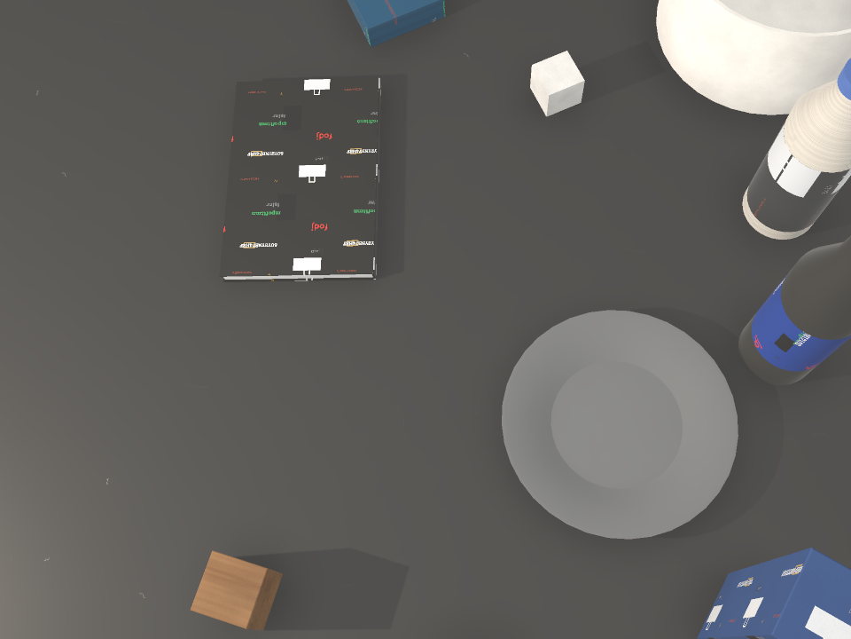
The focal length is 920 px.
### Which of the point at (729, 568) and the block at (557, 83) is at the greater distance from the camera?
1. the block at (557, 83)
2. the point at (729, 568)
1. the block at (557, 83)

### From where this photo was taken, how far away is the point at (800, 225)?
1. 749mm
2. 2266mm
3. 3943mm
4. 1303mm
1. 749mm

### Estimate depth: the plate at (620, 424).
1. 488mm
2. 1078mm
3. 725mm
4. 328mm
3. 725mm

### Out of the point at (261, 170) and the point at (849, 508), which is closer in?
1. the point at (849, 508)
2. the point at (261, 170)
1. the point at (849, 508)

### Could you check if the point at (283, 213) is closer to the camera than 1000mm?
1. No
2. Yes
2. Yes

